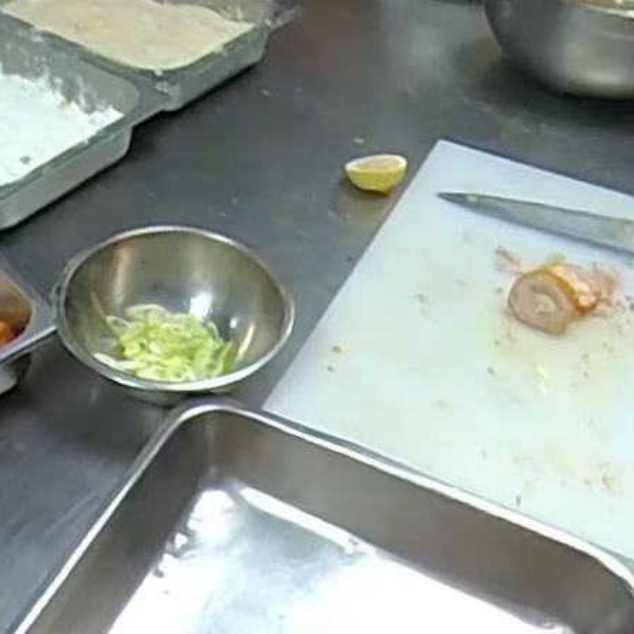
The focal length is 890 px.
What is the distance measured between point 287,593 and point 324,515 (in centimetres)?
5.6

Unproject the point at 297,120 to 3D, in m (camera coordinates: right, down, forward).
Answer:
(-0.023, -0.225, 1.019)

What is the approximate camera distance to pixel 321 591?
0.587m

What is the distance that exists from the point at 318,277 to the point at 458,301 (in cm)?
12.7

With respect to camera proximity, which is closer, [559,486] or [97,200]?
[559,486]

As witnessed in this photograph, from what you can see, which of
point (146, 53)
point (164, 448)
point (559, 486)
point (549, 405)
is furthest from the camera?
point (146, 53)

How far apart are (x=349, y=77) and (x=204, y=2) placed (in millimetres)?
233

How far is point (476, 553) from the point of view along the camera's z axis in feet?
1.839

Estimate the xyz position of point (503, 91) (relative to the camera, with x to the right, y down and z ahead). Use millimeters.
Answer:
(232, -280, 1119)

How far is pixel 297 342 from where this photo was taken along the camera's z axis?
29.44 inches

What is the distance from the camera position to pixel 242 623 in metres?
0.585

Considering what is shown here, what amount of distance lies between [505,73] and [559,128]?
0.422 feet

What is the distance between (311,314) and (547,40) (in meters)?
0.486

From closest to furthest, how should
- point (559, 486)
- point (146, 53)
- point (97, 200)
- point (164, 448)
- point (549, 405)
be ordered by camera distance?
point (164, 448)
point (559, 486)
point (549, 405)
point (97, 200)
point (146, 53)

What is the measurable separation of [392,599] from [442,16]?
95.7cm

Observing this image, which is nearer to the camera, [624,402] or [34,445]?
[34,445]

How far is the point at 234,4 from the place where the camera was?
1149 millimetres

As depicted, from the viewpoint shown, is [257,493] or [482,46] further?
[482,46]

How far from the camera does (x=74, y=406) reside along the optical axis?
26.63 inches

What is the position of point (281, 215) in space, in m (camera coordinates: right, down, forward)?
(-0.035, -0.099, 0.867)

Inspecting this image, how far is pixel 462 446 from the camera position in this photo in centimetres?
65.3

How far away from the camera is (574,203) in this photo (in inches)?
35.36

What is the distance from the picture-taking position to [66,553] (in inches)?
23.11
